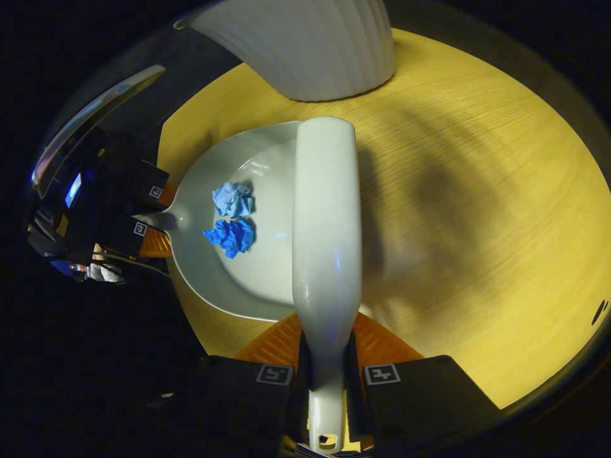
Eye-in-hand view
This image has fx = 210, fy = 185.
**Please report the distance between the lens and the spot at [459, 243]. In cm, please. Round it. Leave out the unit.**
14

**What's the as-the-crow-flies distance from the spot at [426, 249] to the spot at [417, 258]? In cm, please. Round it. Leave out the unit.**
1

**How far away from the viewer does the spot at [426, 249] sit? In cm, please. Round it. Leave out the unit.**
15

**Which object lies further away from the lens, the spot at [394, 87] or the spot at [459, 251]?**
spot at [394, 87]

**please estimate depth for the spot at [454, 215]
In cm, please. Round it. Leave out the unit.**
14

